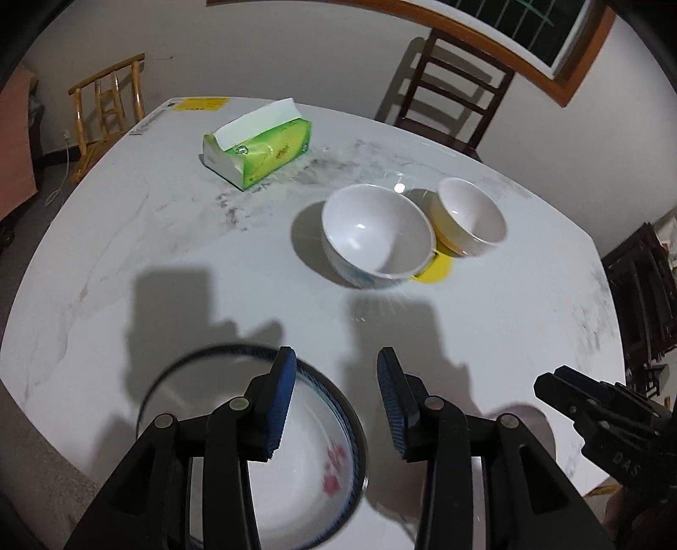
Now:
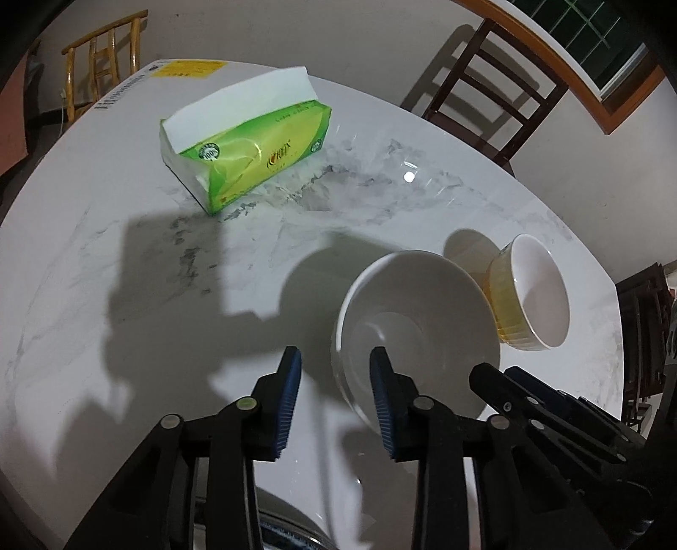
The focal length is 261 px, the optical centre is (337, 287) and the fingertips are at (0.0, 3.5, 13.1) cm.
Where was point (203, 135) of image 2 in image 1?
[237, 141]
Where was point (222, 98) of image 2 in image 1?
[245, 120]
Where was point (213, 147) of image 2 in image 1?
[243, 148]
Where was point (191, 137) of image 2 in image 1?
[230, 142]
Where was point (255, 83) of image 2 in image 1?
[263, 110]
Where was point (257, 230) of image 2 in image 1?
[273, 196]
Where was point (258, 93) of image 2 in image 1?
[266, 116]
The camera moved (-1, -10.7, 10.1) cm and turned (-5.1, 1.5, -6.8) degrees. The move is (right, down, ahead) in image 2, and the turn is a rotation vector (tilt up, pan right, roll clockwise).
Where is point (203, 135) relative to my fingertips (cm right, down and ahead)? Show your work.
In image 1: (237, 141)
Lens distortion: too large to triangulate
Depth by eye ≈ 14.3 cm
Right of the camera ≈ -9.4 cm
Down from the camera ≈ -10.7 cm
Offset = (right, down, depth) − fingertips = (-9.4, -10.7, 14.3) − (0.0, 3.5, 13.1) = (-9.4, -14.2, 1.2) cm
Between the fingers? no
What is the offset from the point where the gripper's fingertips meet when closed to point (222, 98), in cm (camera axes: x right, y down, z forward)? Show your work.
In image 1: (245, 120)
Lens distortion: too large to triangulate
Depth by eye ≈ 14.0 cm
Right of the camera ≈ -8.4 cm
Down from the camera ≈ -13.8 cm
Offset = (right, down, depth) − fingertips = (-8.4, -13.8, 14.0) − (0.0, 3.5, 13.1) = (-8.4, -17.3, 0.9) cm
Between the fingers? no
